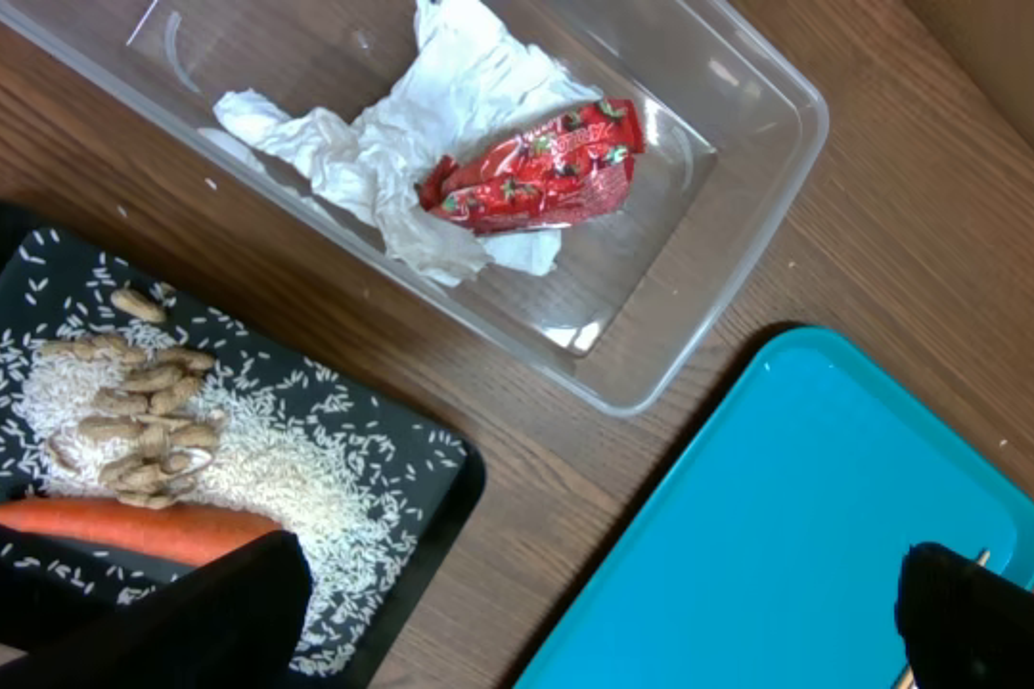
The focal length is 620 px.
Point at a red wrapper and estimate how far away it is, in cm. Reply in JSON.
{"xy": [550, 178], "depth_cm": 30.7}
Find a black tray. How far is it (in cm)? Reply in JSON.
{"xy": [443, 494], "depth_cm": 36.9}
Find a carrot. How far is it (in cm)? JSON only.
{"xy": [188, 534], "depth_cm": 32.0}
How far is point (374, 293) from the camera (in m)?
0.350
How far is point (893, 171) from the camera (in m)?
0.421
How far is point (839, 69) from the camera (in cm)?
40.3
